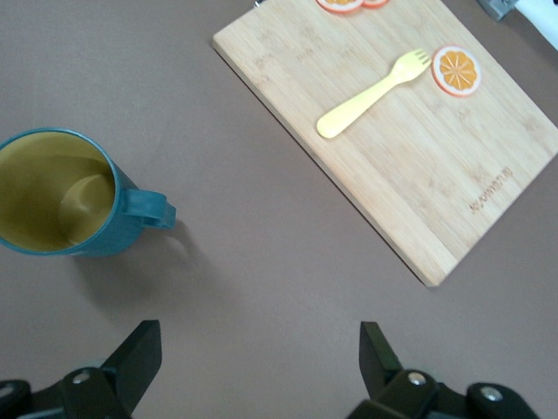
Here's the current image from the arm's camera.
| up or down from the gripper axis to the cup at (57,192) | Up |
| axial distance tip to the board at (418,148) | 7.5 inches |
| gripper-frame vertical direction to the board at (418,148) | Up |
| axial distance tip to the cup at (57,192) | 4.9 inches |
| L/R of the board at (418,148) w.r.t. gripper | Right |
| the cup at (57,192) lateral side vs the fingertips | Left |
